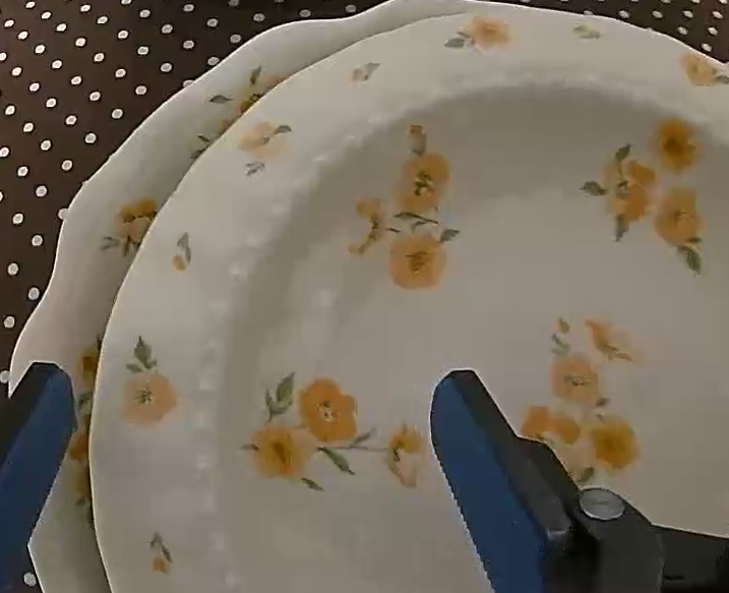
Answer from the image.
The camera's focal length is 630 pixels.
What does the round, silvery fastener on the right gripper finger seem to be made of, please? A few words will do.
It looks like metal.

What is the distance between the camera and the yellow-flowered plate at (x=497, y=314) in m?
0.155

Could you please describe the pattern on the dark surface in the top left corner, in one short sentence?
It is dark brown with small white polka dots.

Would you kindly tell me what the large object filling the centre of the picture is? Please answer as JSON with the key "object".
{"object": "plate"}

